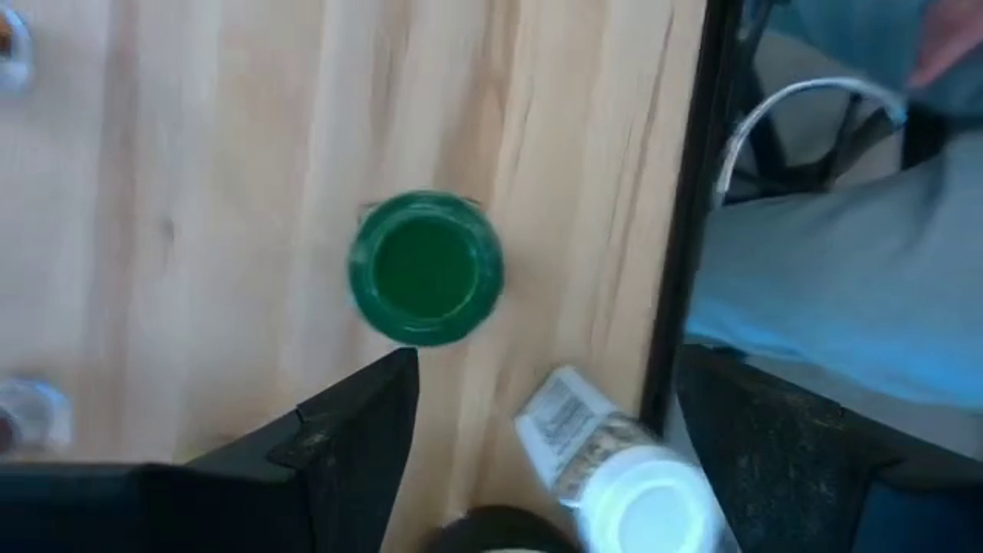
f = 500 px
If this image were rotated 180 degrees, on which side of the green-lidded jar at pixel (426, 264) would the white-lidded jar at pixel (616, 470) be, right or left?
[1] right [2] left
[2] left
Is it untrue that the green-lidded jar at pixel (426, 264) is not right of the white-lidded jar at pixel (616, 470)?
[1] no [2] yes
[1] no
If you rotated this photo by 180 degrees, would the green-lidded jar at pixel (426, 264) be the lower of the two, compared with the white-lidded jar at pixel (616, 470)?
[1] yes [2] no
[1] yes
